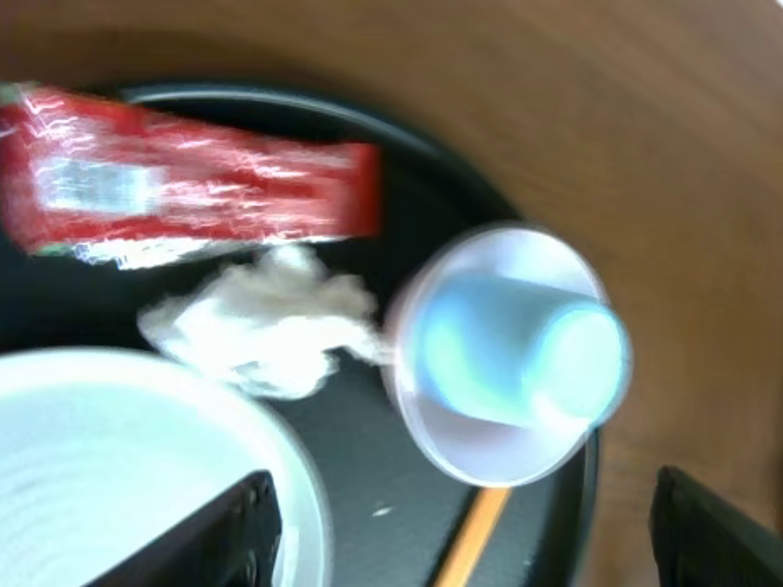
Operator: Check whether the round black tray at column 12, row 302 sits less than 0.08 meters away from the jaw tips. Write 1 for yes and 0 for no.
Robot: 0
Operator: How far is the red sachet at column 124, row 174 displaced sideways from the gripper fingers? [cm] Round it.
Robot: left: 12 centimeters
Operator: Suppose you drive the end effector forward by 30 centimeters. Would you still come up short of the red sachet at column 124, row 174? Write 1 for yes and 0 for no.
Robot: 0
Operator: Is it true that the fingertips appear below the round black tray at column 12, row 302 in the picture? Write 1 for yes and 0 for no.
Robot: 1
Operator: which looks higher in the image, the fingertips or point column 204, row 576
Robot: the fingertips
